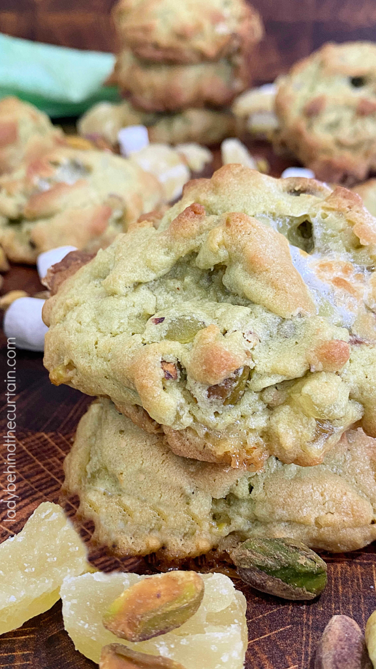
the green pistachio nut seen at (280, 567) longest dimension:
18 mm
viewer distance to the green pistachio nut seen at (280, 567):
172 mm
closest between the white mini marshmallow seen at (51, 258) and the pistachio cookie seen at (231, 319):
the pistachio cookie
